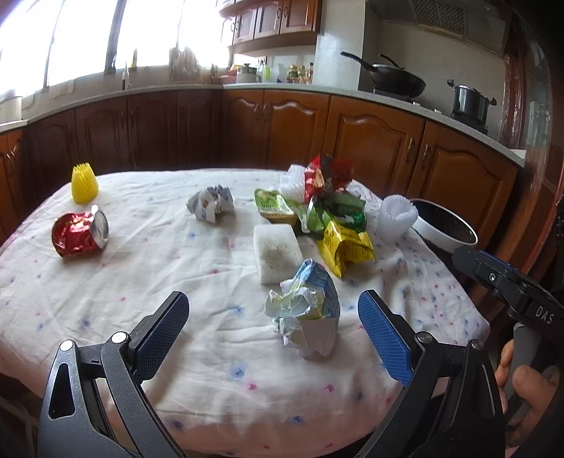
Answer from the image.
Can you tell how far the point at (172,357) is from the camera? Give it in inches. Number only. 5.8
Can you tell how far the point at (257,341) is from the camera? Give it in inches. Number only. 6.7
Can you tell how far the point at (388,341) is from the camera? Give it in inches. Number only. 2.9
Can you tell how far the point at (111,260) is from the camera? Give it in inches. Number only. 8.8
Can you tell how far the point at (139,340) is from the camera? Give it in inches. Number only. 2.5
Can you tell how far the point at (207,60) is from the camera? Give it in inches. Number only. 55.3
